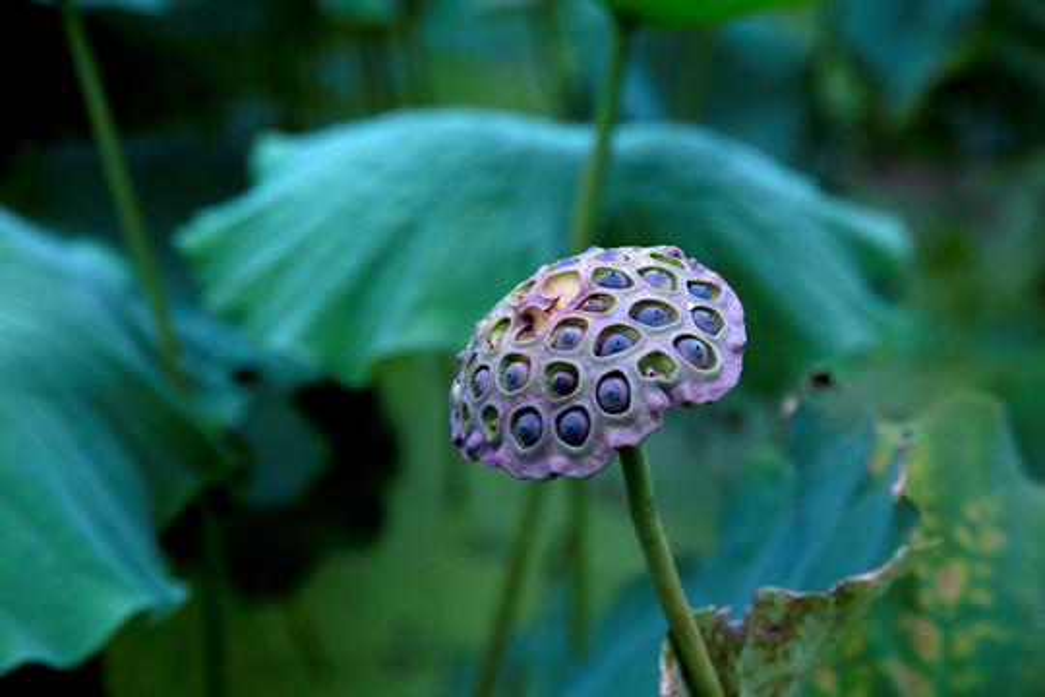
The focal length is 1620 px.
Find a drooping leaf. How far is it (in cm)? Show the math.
Location: (506, 215)
Endpoints: (186, 233), (906, 239)
Size in the image = √((906 − 186)² + (239 − 233)²) = 720 px
Actual size ≈ 47.1 cm
Distance = focal length × actual size / size in the image = 1620 × 47.1 / 720 = 106.0 cm
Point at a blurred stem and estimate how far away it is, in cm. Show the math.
Location: (585, 242)
Endpoints: (573, 649), (614, 16)
Size in the image = √((614 − 573)² + (649 − 16)²) = 634 px
Actual size ≈ 34.7 cm
Distance = focal length × actual size / size in the image = 1620 × 34.7 / 634 = 88.7 cm
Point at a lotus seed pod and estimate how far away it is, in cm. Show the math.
Location: (595, 359)
Endpoints: (451, 428), (730, 289)
Size in the image = √((730 − 451)² + (428 − 289)²) = 312 px
Actual size ≈ 10.1 cm
Distance = focal length × actual size / size in the image = 1620 × 10.1 / 312 = 52.4 cm
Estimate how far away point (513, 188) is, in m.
1.046
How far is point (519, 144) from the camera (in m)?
1.070
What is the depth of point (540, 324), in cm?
53.1
